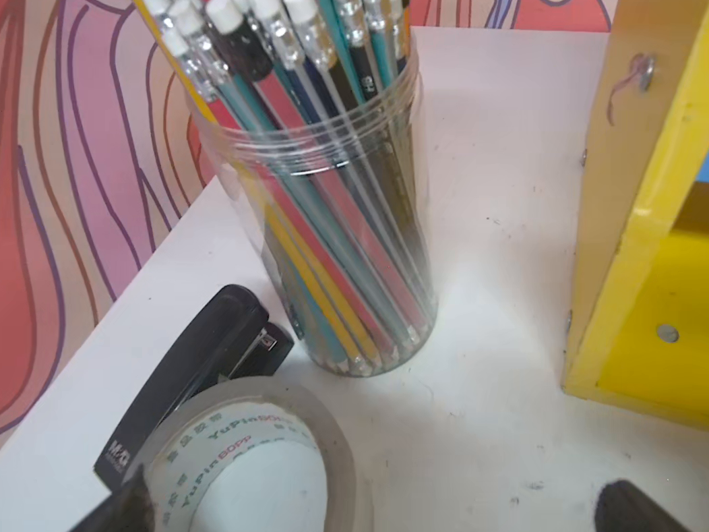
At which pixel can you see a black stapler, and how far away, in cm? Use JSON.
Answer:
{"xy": [197, 370], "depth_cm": 21.7}

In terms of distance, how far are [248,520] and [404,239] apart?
14.2 centimetres

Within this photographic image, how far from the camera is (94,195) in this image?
0.332 m

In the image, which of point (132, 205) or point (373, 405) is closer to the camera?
point (373, 405)

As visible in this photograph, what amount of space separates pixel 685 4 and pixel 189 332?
0.739ft

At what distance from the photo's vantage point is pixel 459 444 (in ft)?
0.718

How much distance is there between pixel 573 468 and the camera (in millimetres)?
202

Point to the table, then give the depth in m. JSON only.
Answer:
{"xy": [477, 499], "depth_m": 0.204}

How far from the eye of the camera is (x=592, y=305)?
0.574 feet

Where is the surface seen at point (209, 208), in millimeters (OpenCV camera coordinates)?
(-111, -42, 353)

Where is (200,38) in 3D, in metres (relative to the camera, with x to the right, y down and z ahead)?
(-0.040, -0.055, 0.117)

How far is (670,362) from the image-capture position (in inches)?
8.28

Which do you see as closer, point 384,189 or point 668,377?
point 384,189

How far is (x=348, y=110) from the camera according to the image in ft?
0.441

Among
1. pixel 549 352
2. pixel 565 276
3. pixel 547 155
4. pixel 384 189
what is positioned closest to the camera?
pixel 384 189

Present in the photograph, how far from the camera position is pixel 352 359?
233mm

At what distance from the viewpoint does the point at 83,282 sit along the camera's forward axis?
337mm

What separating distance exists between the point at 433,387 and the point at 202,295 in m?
0.161

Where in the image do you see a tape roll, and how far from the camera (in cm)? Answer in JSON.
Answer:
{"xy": [260, 523], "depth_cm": 21.3}

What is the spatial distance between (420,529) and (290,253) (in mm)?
127
